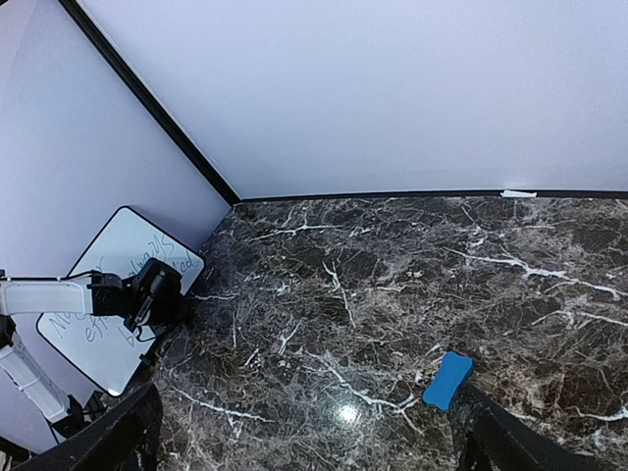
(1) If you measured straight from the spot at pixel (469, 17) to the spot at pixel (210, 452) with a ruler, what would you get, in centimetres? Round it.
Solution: around 74 cm
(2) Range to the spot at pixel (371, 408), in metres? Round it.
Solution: around 0.39 m
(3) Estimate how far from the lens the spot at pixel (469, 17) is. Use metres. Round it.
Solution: around 0.34 m
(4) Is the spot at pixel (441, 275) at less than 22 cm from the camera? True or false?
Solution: false
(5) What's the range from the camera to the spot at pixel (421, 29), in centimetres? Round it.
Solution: around 39 cm
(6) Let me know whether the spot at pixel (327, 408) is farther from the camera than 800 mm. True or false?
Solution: false
